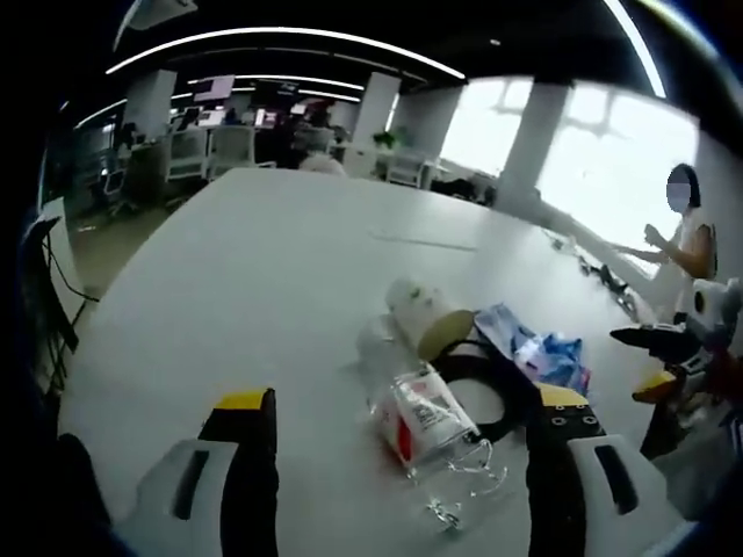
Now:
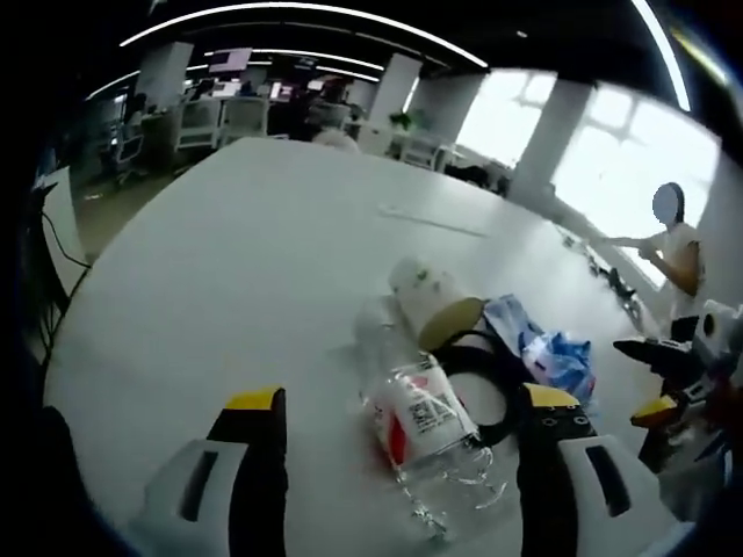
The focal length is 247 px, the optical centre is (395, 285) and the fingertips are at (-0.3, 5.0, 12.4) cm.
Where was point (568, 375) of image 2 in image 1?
[559, 371]
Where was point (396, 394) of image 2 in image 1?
[400, 398]
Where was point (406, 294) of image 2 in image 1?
[403, 311]
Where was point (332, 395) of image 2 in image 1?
[341, 406]
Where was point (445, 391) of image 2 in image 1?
[442, 393]
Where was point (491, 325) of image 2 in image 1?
[483, 333]
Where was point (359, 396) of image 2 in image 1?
[366, 404]
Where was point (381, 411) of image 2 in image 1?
[388, 414]
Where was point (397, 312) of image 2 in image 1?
[396, 328]
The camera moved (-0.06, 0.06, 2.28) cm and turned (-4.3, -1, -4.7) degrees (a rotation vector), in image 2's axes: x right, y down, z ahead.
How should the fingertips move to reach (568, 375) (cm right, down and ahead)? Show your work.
Same point in image 1: (559, 371)
Lens distortion: too large to triangulate
Depth ≈ 17.2 cm
Right of the camera ≈ 15.5 cm
Down from the camera ≈ 8.1 cm
From the fingertips = (right, down, depth) - fingertips = (15.5, 8.1, 17.2) - (-0.3, 5.0, 12.4) = (15.8, 3.1, 4.8) cm
Between the fingers? no
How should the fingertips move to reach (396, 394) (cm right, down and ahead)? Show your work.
Same point in image 1: (400, 398)
Lens distortion: too large to triangulate
Depth ≈ 13.0 cm
Right of the camera ≈ 0.1 cm
Down from the camera ≈ 6.2 cm
From the fingertips = (right, down, depth) - fingertips = (0.1, 6.2, 13.0) - (-0.3, 5.0, 12.4) = (0.4, 1.2, 0.6) cm
Between the fingers? maybe
